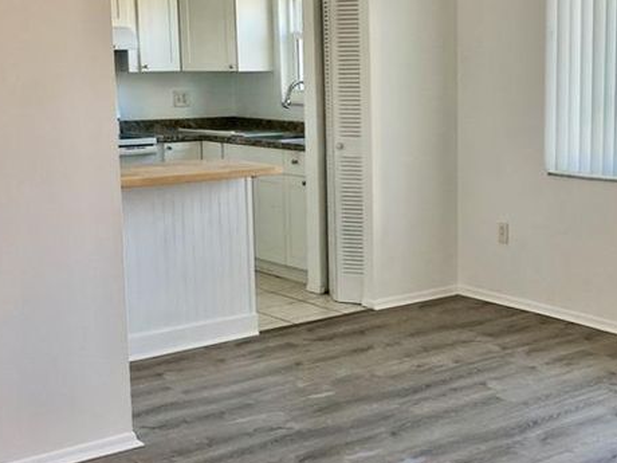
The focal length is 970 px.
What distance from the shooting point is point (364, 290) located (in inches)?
229

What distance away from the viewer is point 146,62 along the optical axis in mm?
7410

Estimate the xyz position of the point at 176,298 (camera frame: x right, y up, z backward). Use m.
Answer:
(-0.66, -0.34, -5.04)

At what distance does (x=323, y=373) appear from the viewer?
458cm

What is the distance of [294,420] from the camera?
400cm

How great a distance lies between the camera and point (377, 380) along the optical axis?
175 inches

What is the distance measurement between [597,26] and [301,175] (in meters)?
2.16

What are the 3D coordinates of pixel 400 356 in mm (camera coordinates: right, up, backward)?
(455, -616, -4798)

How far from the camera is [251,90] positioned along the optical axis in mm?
7968

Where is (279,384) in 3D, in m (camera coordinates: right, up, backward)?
(-0.12, -0.69, -4.46)

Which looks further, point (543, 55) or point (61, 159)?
point (543, 55)

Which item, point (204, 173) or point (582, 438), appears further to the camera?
point (204, 173)

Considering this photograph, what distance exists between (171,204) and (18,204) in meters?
1.49

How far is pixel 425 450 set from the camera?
11.8ft

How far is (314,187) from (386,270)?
2.24 ft

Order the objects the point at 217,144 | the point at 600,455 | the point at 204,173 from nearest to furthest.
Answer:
1. the point at 600,455
2. the point at 204,173
3. the point at 217,144

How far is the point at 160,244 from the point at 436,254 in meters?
1.82

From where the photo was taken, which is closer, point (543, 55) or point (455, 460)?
point (455, 460)

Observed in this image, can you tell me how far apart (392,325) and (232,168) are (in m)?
1.25

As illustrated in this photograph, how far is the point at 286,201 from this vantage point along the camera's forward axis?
6435 millimetres

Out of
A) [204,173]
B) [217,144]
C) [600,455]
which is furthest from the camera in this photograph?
[217,144]

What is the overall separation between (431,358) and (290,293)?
169 centimetres

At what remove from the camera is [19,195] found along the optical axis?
351 cm
